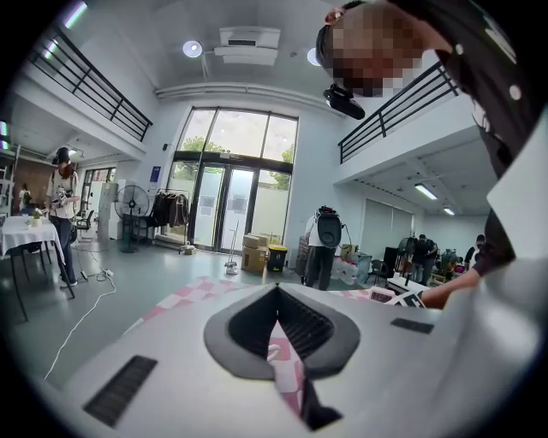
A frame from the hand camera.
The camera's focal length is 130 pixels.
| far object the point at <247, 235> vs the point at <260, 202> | The point at <260, 202>. |
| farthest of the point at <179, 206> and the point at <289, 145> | The point at <289, 145>. |
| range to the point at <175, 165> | 3.12 metres. |
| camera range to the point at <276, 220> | 3.43 metres. |
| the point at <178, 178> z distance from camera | 3.15 metres. |
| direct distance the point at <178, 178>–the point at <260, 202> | 2.54 metres. |
